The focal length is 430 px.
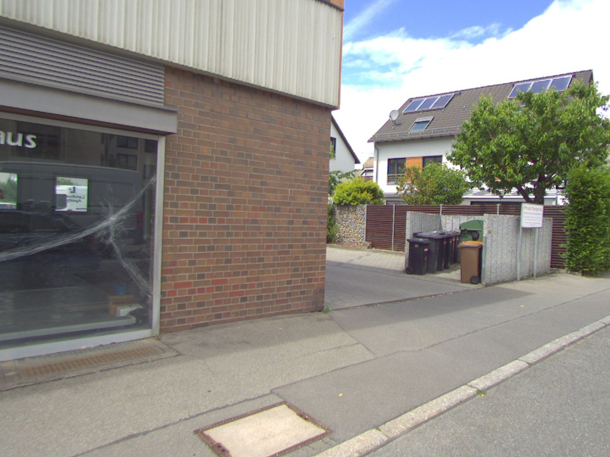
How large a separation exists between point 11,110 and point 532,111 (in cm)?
1374

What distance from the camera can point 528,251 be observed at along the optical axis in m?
11.5

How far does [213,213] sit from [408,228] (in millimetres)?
7468

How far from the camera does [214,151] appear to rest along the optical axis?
527 cm

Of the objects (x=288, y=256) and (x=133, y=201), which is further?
(x=288, y=256)

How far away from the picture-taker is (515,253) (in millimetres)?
10976

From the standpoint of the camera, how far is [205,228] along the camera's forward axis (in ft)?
17.4

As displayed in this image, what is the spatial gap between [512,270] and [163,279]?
29.7ft

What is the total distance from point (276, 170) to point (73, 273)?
18.0 ft

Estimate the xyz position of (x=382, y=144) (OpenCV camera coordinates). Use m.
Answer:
(5.48, -5.74, 30.58)

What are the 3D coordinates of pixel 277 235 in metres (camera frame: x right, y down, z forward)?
(-0.39, 0.09, 5.97)

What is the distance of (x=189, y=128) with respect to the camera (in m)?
5.08

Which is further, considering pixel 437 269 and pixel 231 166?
pixel 437 269

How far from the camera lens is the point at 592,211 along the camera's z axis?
478 inches

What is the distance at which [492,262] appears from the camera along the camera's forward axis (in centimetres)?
1025

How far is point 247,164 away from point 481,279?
681 centimetres

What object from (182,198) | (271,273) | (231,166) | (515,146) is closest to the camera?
(182,198)

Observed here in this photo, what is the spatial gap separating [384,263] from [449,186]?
34.1ft

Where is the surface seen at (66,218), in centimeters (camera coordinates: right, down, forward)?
(-773, -31, 1381)

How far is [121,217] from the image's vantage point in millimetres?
4610

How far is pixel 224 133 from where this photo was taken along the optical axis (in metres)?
5.37

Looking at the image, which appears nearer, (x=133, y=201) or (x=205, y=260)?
(x=133, y=201)

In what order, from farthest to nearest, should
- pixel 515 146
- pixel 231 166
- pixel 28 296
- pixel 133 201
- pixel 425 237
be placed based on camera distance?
pixel 515 146 → pixel 425 237 → pixel 28 296 → pixel 231 166 → pixel 133 201
